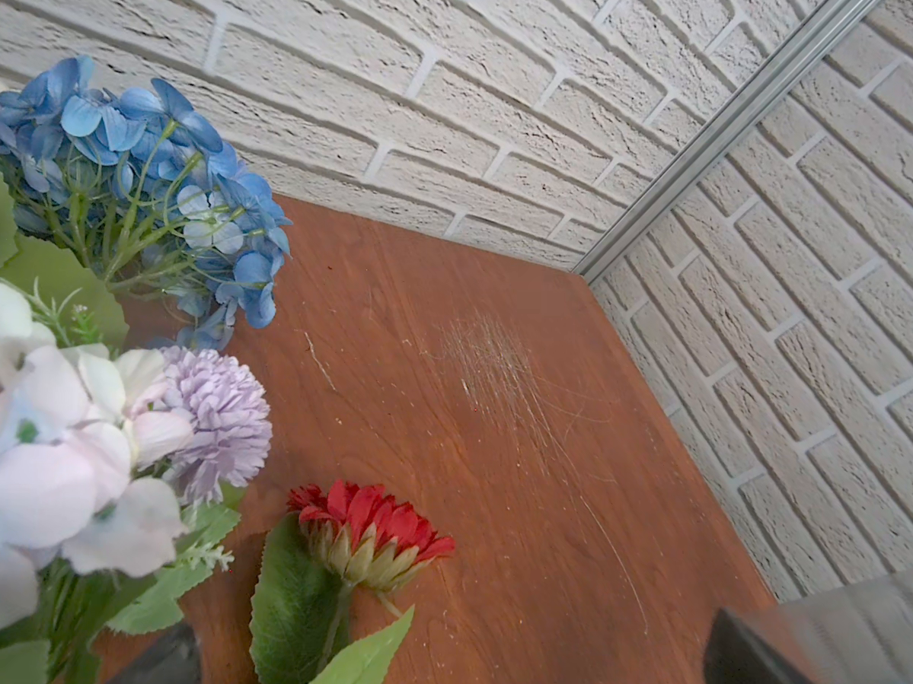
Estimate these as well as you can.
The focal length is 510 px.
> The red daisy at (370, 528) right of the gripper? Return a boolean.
false
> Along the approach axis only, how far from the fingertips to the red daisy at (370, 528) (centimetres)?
About 13.8 centimetres along the axis.
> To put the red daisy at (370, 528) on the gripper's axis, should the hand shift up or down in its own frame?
It's down.
